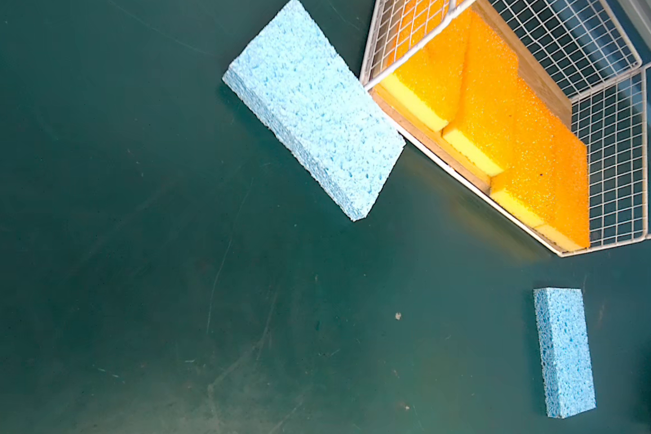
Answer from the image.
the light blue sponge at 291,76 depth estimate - 22.9 cm
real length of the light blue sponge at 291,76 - 11.5 cm
